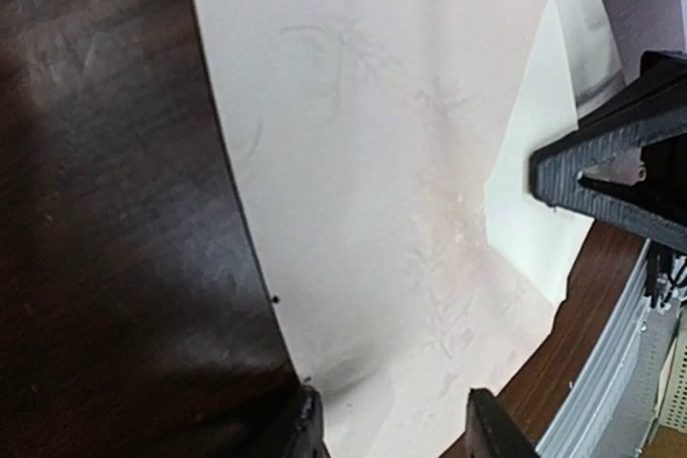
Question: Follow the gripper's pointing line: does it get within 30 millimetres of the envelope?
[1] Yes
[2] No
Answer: [2]

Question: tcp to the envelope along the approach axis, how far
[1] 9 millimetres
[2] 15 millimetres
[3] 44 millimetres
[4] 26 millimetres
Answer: [3]

